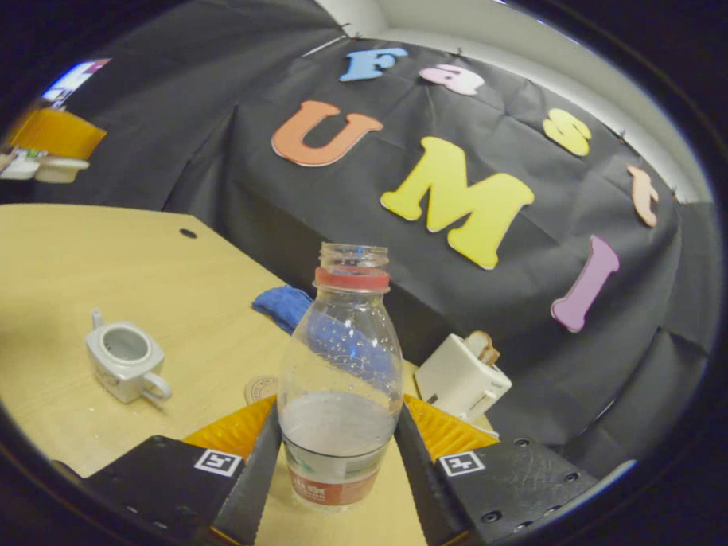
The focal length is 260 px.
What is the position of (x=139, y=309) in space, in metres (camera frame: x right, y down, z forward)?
(-0.317, 0.055, 0.256)

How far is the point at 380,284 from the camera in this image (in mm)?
111

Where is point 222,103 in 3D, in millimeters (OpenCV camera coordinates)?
(-593, -864, 753)

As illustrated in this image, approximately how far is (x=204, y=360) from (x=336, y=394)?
26.1 cm

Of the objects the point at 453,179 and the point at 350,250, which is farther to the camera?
the point at 453,179

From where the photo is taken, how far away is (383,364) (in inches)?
4.11

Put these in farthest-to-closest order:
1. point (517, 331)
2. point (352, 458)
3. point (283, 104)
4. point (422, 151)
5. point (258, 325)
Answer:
point (283, 104)
point (422, 151)
point (517, 331)
point (258, 325)
point (352, 458)

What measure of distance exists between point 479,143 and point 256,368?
0.88m

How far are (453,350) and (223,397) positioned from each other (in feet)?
1.56

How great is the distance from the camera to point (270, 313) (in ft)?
1.58

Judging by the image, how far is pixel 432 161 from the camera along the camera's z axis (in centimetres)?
68.1

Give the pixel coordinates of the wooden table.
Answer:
(70, 254)

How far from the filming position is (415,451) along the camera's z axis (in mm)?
80

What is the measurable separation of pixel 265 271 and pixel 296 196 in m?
0.28

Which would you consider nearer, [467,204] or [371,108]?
[467,204]

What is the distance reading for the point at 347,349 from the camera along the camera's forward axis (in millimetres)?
102

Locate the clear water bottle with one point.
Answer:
(340, 373)

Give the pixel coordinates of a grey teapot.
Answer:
(126, 361)

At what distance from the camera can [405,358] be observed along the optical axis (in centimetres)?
69.9

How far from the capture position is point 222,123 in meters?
0.82
